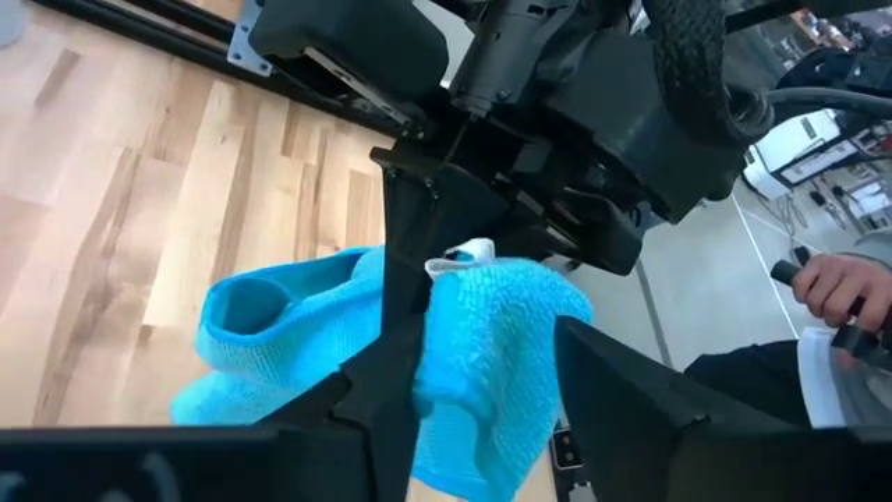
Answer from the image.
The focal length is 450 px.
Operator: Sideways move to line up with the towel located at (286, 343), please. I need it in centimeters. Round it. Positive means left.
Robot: +8
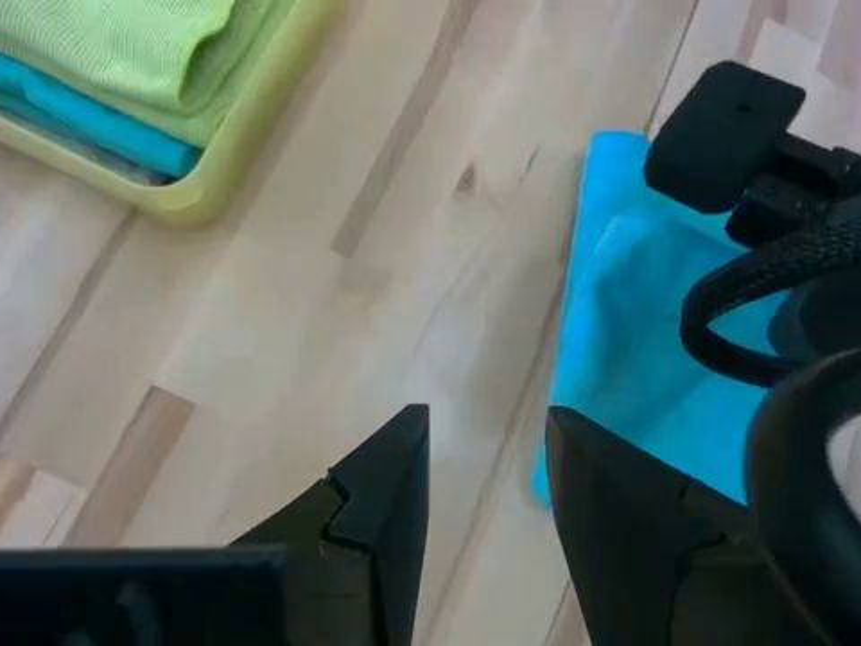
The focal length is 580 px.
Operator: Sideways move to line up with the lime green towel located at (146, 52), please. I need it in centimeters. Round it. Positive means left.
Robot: +13
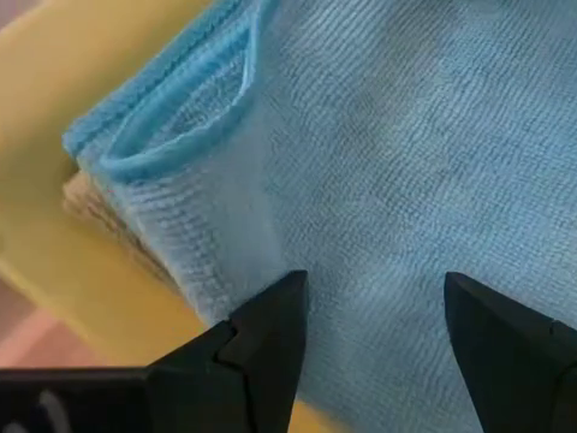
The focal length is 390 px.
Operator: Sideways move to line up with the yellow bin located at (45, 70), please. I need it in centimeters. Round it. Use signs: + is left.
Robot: +8
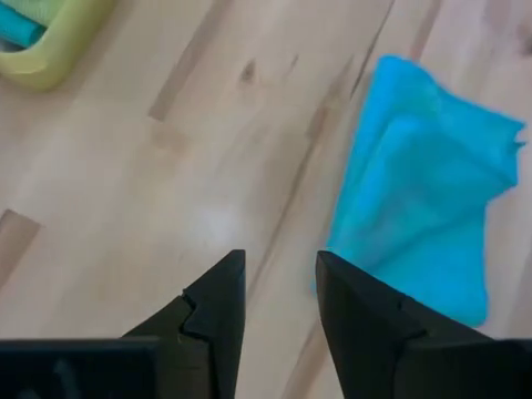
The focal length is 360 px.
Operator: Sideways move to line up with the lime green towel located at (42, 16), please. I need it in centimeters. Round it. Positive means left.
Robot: +12
